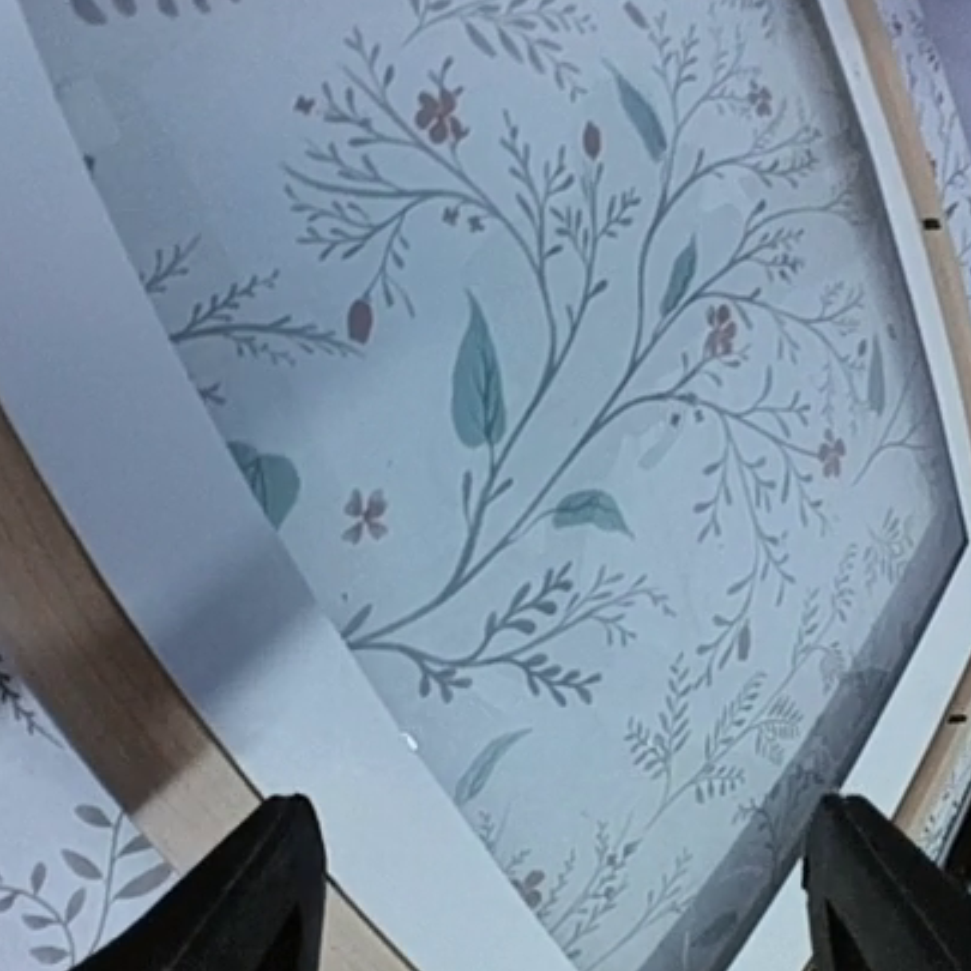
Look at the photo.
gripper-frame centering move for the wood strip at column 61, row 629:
left: 68 millimetres, up: 22 millimetres
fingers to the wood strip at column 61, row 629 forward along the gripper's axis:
11 millimetres
